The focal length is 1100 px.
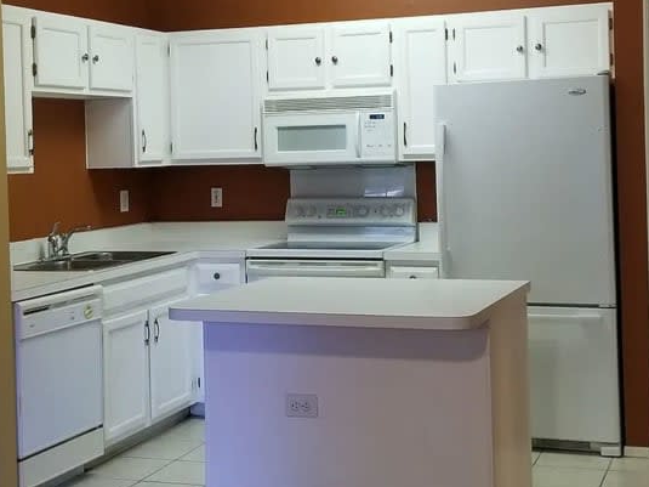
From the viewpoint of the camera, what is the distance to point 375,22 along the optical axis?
17.7 ft

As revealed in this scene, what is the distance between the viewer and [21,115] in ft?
15.4

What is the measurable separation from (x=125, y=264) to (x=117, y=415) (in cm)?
68

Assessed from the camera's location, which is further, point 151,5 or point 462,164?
point 151,5

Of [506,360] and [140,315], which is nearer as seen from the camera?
[506,360]

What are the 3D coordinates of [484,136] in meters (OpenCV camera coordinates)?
(0.71, -0.47, 4.84)

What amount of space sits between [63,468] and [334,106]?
2186mm

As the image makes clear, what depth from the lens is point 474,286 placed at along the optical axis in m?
3.83

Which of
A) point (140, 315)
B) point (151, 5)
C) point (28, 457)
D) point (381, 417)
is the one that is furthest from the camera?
point (151, 5)

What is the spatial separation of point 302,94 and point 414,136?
633 mm

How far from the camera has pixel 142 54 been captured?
5605 millimetres

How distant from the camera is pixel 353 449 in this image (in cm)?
348

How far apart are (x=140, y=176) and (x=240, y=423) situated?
2.93 m

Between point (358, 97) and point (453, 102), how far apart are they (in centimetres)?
69

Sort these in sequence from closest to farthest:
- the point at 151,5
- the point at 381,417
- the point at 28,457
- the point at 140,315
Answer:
the point at 381,417, the point at 28,457, the point at 140,315, the point at 151,5

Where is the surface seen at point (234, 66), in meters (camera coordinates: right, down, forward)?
(-0.46, -0.92, 5.70)

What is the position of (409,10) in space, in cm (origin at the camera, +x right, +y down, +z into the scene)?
(44, -120, 561)

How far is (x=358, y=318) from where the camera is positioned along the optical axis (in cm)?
330

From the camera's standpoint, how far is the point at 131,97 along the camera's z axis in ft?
18.2

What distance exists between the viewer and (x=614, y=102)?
4.68m

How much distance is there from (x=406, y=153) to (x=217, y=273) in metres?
1.13

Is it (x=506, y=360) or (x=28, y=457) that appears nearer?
(x=506, y=360)

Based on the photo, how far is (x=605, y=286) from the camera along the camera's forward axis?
4.68 meters
